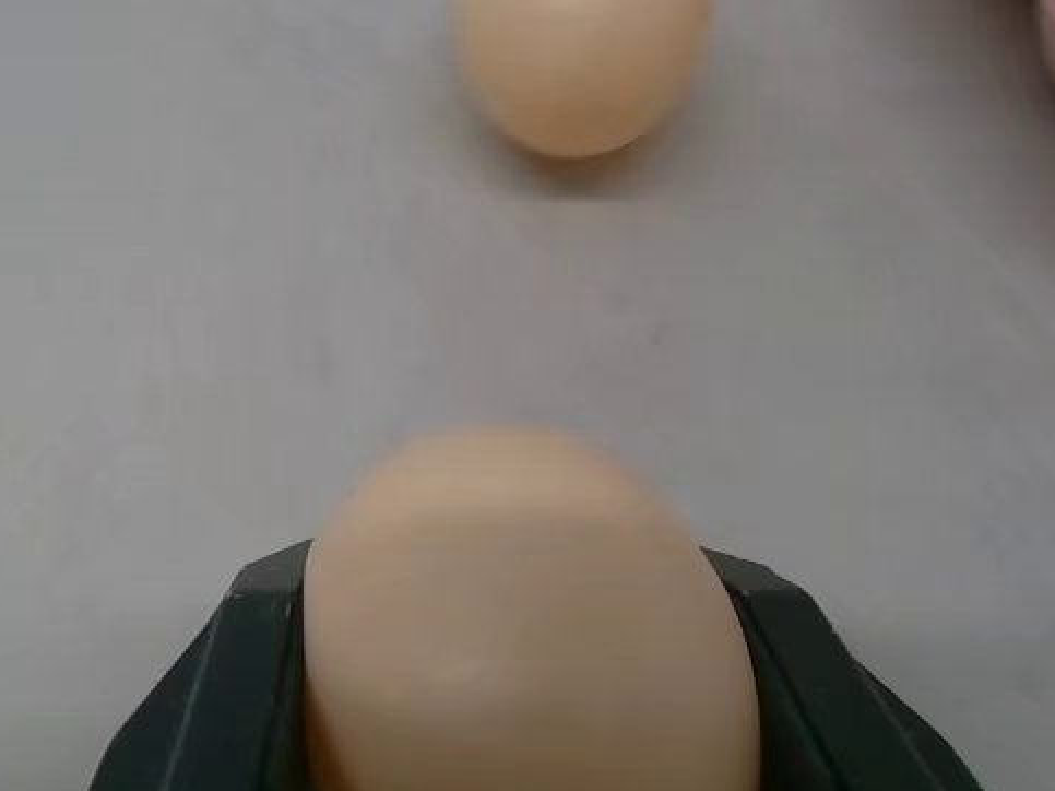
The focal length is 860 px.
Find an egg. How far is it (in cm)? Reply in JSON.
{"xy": [534, 717], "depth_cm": 6.4}
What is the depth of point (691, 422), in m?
0.117
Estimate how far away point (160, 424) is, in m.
0.121
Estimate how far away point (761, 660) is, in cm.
7.1
